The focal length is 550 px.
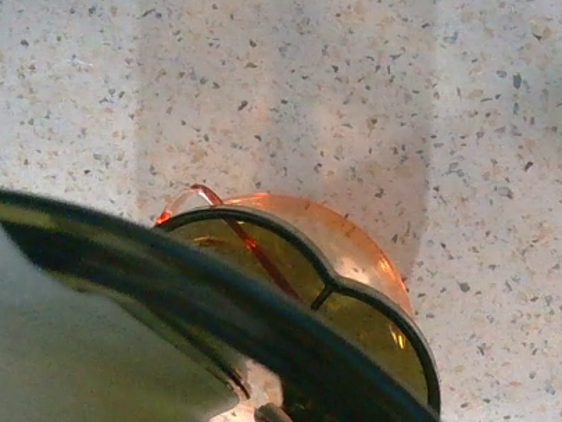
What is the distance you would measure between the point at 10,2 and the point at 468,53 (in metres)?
0.17

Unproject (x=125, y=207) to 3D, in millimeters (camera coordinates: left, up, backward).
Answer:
(59, 1, -212)

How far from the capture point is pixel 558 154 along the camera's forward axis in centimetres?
18.5

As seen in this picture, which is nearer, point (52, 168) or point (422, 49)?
point (422, 49)

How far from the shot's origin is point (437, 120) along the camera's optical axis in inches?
7.54

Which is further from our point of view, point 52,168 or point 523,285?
point 52,168

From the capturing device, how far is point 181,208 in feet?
0.68

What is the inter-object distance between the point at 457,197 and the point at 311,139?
5.6cm

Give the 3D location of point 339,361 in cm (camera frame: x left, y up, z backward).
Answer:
(-0.6, -1.5, -5.1)

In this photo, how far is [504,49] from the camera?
187 millimetres

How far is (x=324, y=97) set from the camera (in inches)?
7.80

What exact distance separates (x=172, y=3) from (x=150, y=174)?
2.44 inches

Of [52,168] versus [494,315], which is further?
[52,168]

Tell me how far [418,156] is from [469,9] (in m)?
0.05

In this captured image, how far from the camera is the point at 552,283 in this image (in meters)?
0.19

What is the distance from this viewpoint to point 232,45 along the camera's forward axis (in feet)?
0.67

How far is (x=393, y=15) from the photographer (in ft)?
0.63

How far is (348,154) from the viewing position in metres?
0.20

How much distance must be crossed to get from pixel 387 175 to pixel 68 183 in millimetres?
121

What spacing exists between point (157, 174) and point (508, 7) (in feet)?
0.45

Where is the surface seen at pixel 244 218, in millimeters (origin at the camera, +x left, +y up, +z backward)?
(7, -2, -111)
